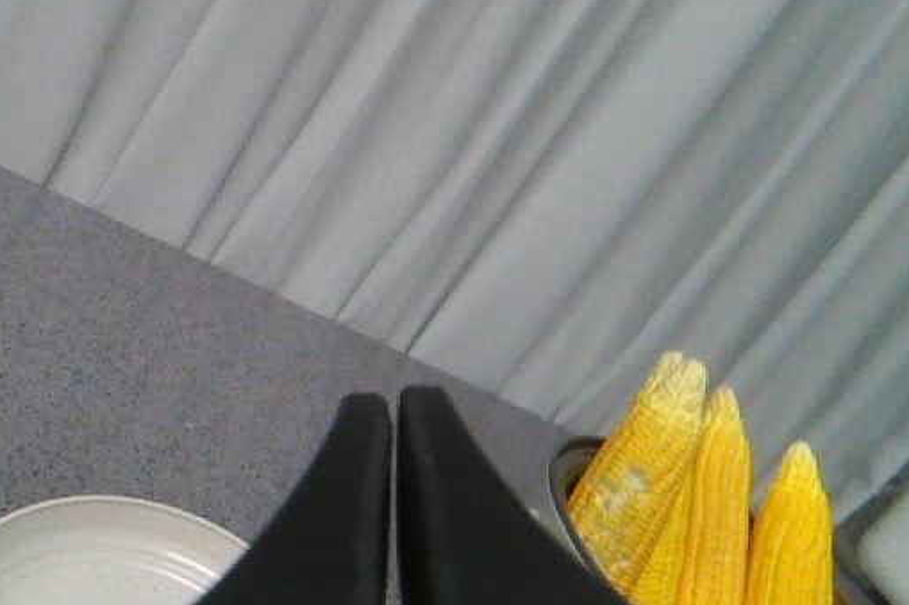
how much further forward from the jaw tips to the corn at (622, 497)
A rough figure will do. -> I'd say 28cm.
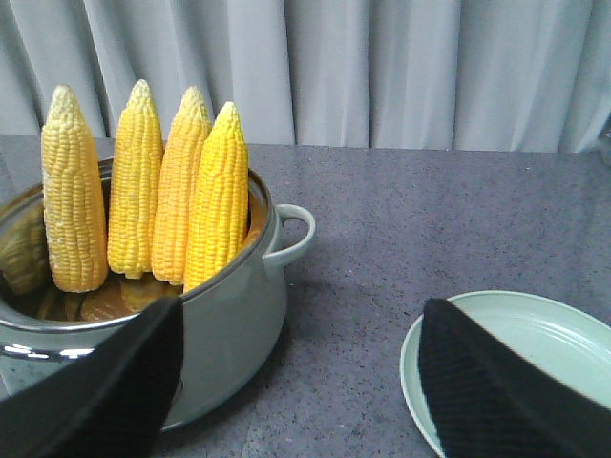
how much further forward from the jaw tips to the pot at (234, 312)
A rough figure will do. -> I'd say 19cm.
